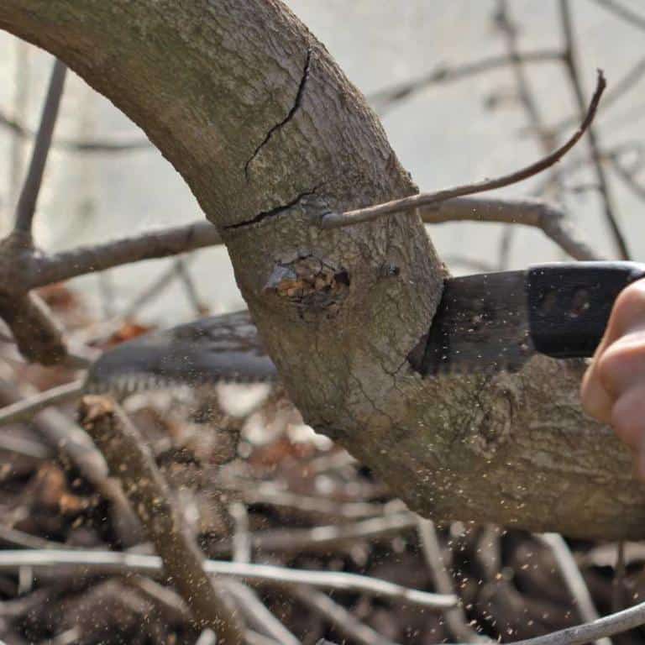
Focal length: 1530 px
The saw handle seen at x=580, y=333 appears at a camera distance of 0.586 meters.
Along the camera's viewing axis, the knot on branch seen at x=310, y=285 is 0.591 meters out.
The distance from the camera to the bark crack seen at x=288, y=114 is 0.590 meters.
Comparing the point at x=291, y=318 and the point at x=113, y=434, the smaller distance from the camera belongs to the point at x=291, y=318.
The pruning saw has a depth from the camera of 0.628 meters.
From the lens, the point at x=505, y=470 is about 0.666 meters away.
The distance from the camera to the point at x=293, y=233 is 0.592 meters.
